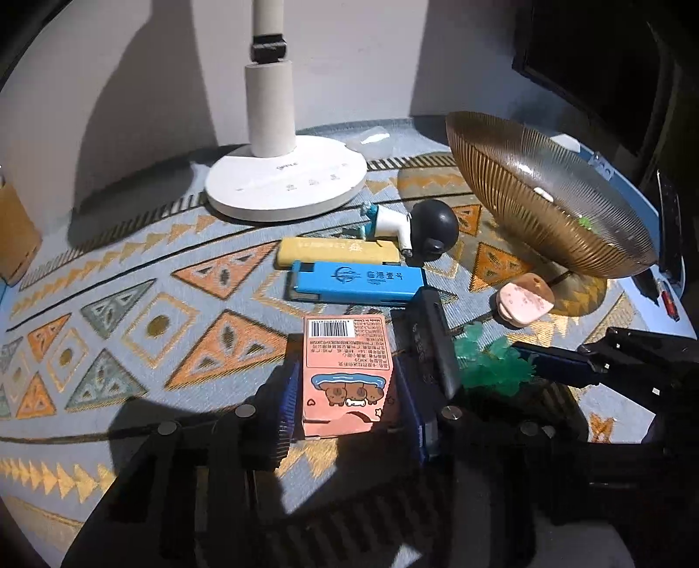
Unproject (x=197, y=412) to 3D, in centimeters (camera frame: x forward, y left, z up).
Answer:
(11.2, 7.6, -6.2)

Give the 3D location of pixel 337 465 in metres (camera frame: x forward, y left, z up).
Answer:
(0.104, 0.004, -0.079)

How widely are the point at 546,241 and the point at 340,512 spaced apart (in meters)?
0.208

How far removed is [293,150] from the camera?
249 mm

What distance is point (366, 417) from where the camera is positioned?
10.2 centimetres

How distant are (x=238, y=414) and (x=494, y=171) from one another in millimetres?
199

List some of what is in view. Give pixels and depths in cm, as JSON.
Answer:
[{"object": "black ball", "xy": [434, 230], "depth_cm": 16.7}, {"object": "pink box", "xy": [347, 376], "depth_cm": 10.8}, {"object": "yellow lighter", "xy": [337, 251], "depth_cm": 16.8}, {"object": "blue lighter", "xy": [355, 282], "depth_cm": 15.3}, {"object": "patterned cloth", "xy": [131, 306], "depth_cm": 14.6}]

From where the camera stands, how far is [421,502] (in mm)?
92

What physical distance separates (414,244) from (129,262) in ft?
0.746

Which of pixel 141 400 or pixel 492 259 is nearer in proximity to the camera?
pixel 141 400

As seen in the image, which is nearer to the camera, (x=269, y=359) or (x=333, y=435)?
(x=333, y=435)

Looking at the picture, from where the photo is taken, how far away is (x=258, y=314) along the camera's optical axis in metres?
0.151

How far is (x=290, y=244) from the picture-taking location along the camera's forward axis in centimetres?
17.1

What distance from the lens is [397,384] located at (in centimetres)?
10.7

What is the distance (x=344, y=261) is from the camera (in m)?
0.166

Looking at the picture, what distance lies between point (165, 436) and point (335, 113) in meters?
0.366

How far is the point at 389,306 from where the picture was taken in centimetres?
15.9

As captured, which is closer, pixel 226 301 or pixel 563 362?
pixel 563 362
